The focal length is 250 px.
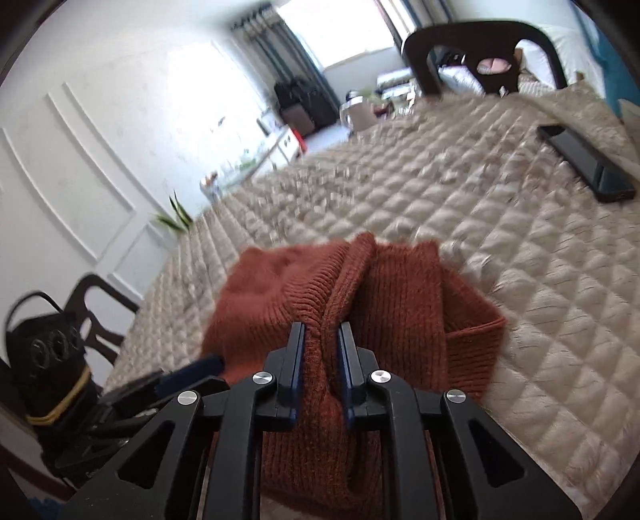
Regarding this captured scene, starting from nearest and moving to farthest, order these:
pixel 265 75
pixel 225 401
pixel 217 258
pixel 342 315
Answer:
1. pixel 225 401
2. pixel 342 315
3. pixel 217 258
4. pixel 265 75

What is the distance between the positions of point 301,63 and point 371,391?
4159mm

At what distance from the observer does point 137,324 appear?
37.7 cm

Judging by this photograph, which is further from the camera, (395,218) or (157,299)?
(157,299)

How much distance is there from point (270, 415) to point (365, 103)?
3.980 feet

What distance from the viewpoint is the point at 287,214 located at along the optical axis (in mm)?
324

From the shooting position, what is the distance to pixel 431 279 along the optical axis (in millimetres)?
132

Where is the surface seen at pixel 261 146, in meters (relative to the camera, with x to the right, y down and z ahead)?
(-0.586, -1.256, 2.275)

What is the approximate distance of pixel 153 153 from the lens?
4.591ft

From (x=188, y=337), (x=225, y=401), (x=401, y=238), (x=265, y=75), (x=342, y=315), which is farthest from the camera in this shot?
(x=265, y=75)

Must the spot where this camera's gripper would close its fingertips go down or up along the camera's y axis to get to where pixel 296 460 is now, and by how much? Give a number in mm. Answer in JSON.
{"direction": "down", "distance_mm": 49}

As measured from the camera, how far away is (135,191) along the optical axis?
126.8 centimetres

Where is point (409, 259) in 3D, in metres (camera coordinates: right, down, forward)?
(0.057, -0.005, 0.146)

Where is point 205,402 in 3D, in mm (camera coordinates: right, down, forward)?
(-38, 45, 67)

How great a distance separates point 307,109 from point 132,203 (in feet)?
9.332

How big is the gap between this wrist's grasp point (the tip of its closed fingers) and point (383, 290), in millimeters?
43

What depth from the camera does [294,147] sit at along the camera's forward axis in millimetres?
2543

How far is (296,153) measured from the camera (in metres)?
2.578

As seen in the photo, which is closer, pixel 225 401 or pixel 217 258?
pixel 225 401

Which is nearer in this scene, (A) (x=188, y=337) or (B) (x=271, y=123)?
(A) (x=188, y=337)

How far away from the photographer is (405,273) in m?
0.139

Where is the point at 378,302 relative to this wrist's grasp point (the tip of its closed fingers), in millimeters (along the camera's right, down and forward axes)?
(32, -17, 2)

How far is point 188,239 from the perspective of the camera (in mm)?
508

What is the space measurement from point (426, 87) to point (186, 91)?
95.19 inches

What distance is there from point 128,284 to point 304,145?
2.577m

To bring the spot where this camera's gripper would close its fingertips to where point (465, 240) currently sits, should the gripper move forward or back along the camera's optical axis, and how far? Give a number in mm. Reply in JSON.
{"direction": "forward", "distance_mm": 34}

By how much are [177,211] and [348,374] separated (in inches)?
71.40
